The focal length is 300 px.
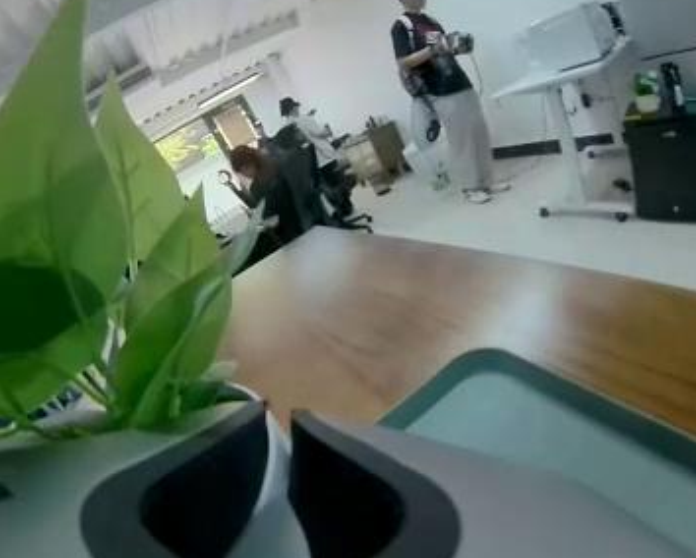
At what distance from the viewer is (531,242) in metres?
1.675

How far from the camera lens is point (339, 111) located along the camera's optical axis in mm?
4766

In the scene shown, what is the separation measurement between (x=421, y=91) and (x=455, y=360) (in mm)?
2425

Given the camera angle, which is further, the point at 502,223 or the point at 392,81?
the point at 392,81

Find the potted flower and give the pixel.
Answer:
[54,272]

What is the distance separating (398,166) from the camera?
420.8 cm

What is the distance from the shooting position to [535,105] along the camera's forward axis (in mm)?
2367

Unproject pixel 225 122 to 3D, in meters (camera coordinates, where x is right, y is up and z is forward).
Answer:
(-2.160, 2.878, 4.663)

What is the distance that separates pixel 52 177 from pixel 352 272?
45.0 cm

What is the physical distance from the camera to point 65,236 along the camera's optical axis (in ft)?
0.233

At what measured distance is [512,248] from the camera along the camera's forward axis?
1.729 metres

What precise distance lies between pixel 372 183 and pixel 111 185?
14.613ft

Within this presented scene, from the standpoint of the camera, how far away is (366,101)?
4.137 m

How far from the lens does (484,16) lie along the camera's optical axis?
2.099 meters

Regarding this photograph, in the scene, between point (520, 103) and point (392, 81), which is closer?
point (520, 103)

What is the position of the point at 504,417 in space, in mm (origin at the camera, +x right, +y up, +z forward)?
(114, -98, 202)

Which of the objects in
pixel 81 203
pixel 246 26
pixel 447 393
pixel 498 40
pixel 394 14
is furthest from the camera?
pixel 246 26

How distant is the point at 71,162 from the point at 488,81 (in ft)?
11.384
